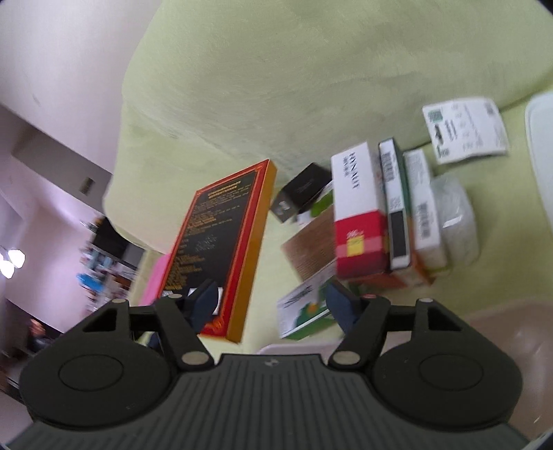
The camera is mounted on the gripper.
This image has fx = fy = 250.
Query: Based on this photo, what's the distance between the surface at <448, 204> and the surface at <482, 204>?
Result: 9.1 centimetres.
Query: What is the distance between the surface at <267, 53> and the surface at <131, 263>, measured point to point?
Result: 232.8 centimetres.
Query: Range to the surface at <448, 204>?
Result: 17.5 centimetres.
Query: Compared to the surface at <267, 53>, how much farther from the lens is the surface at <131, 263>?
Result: 185.0 centimetres.
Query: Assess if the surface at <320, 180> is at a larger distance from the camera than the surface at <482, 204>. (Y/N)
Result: Y.
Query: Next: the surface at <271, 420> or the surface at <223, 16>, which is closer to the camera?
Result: The surface at <271, 420>.
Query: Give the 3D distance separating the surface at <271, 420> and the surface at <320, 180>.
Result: 39.6 centimetres.
